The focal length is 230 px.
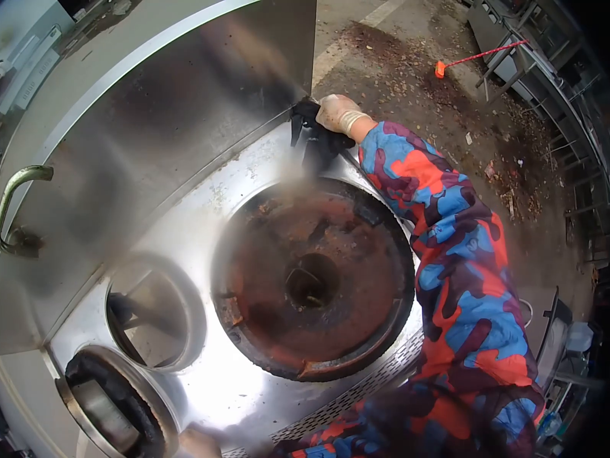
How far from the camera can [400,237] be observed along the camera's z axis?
0.424 m

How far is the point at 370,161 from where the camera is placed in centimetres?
32.8

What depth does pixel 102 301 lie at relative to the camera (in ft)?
1.422

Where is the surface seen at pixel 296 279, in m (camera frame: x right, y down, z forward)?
(-0.035, 0.233, 1.055)

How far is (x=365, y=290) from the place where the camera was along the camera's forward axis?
485 mm

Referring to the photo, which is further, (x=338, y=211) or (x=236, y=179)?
(x=236, y=179)

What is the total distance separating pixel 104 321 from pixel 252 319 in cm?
44.7

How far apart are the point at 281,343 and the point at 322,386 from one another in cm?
15.9

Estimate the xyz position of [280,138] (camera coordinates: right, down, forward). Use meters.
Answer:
(-0.056, -0.219, 0.534)

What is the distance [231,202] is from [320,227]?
0.204 metres

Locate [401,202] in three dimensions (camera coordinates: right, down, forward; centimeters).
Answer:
(13.7, -3.7, 30.9)

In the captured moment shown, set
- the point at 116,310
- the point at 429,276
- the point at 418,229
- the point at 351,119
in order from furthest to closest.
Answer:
the point at 116,310 > the point at 351,119 > the point at 418,229 > the point at 429,276

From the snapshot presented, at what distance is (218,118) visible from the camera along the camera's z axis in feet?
1.277

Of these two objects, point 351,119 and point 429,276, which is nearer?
point 429,276

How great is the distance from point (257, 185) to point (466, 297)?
460mm

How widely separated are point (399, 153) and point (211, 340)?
1.681ft

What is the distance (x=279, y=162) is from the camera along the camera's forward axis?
0.529 meters

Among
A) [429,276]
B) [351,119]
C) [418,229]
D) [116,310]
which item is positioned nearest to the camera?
[429,276]

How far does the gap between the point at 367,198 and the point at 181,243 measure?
1.346 ft

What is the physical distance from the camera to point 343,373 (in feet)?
1.198

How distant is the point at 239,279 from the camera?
421 millimetres

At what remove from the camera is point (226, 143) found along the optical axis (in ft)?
1.490

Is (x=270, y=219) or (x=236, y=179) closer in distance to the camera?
(x=270, y=219)
